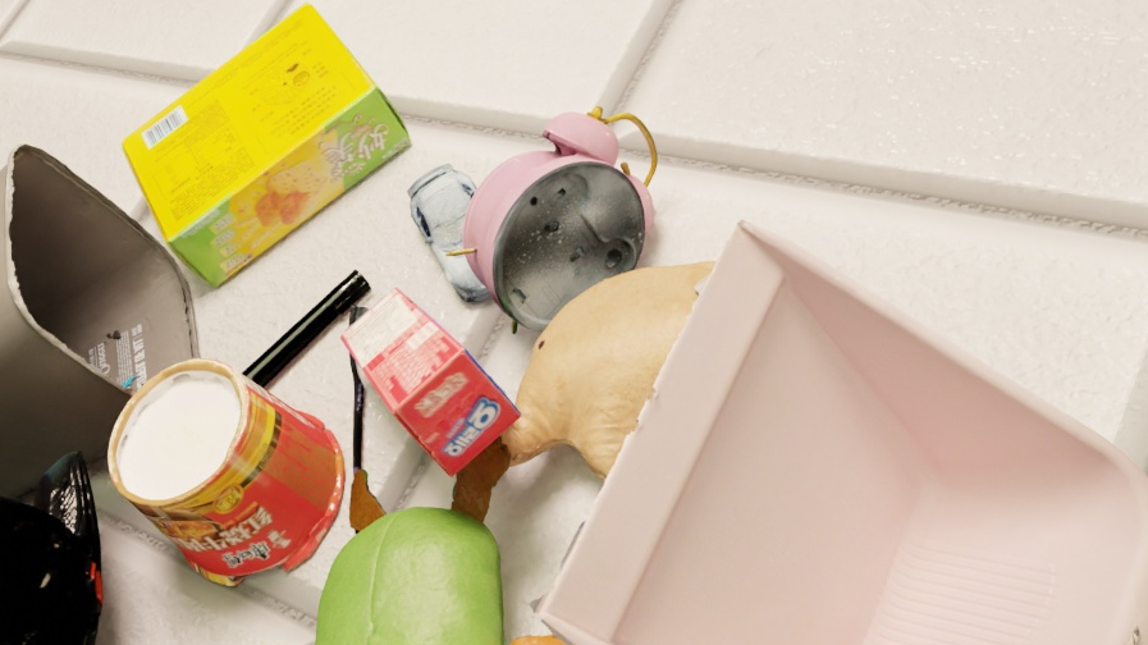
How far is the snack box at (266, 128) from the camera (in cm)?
98.5
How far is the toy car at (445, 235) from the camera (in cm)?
86.3
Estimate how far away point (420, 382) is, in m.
0.711
